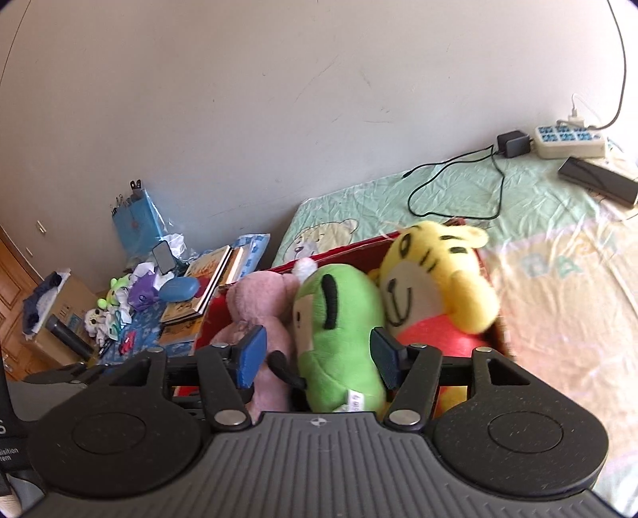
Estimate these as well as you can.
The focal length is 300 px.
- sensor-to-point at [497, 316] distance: 168 mm
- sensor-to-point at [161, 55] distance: 506 mm
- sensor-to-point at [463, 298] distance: 170 mm
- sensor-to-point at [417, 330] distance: 198 mm
